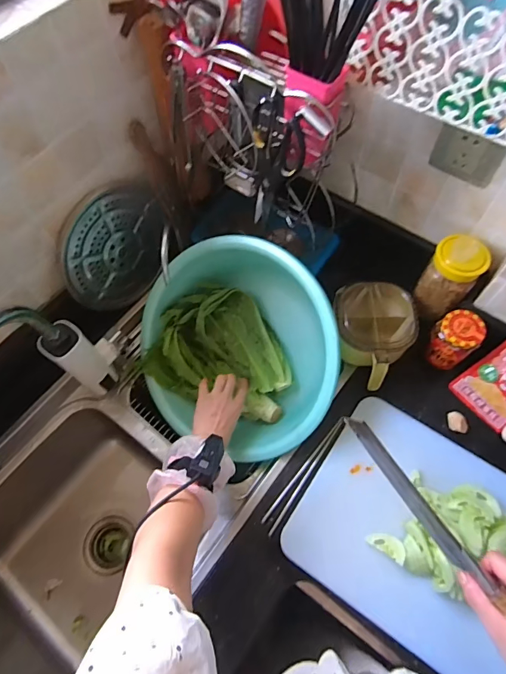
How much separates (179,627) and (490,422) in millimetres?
622

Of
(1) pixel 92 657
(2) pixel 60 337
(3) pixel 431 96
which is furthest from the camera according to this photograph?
(2) pixel 60 337

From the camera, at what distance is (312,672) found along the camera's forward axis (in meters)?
0.522

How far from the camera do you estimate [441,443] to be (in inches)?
27.52

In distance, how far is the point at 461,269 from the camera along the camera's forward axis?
26.00 inches

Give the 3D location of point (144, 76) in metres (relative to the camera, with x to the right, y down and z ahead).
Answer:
(-0.163, -0.390, 0.618)

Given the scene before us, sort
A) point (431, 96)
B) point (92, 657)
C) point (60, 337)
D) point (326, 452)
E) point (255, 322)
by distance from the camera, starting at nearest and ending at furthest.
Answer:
1. point (92, 657)
2. point (431, 96)
3. point (60, 337)
4. point (326, 452)
5. point (255, 322)

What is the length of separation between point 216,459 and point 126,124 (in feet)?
1.696

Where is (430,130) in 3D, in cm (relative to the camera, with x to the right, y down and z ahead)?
(26.0, -30.3, 60.8)

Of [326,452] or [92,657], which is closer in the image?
[92,657]

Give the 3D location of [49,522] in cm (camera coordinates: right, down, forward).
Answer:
(-42.6, 39.0, 86.9)

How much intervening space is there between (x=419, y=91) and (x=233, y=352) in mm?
502

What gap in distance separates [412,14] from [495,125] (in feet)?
0.474

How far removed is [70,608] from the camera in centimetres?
82.8

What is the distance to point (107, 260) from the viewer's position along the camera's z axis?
2.439 ft

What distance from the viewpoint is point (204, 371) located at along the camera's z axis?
31.82 inches

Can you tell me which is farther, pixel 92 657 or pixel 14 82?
pixel 14 82

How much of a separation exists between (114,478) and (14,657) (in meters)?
0.354

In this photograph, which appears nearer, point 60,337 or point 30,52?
point 30,52

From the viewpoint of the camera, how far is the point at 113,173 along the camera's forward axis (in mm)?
678

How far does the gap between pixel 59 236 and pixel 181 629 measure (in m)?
0.594

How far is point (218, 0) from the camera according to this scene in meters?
0.487

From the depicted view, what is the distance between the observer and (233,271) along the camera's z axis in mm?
787
